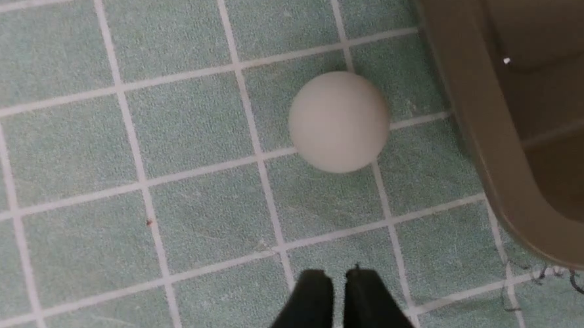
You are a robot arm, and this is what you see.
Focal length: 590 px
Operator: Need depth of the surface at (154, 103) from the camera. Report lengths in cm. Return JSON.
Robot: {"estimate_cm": 24.4}
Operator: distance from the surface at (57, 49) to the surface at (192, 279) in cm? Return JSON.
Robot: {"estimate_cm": 10.6}
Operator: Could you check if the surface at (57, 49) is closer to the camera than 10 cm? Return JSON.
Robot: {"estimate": false}
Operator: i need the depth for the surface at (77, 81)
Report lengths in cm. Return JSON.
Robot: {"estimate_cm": 24.1}
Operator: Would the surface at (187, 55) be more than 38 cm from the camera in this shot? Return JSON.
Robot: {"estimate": false}
